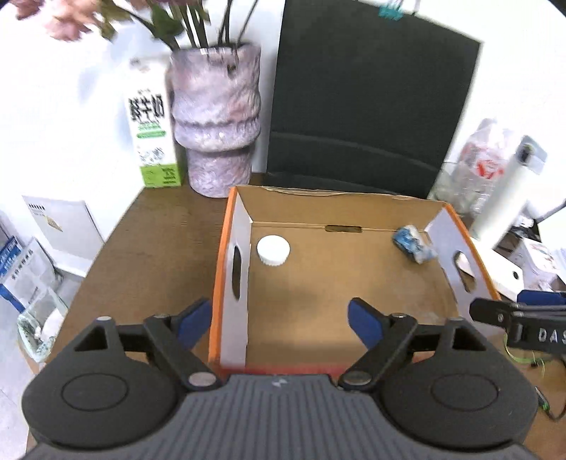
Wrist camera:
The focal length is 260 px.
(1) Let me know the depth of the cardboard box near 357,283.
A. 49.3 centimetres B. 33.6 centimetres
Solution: B. 33.6 centimetres
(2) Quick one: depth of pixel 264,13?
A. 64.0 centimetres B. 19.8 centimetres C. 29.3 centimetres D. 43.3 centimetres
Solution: C. 29.3 centimetres
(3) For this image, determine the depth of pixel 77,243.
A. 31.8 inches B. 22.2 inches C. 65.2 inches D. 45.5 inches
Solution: A. 31.8 inches
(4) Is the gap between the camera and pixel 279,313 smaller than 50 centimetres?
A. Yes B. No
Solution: A. Yes
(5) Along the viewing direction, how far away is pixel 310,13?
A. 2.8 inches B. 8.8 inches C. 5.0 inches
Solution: B. 8.8 inches
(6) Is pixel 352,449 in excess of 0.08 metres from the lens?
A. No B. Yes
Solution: A. No
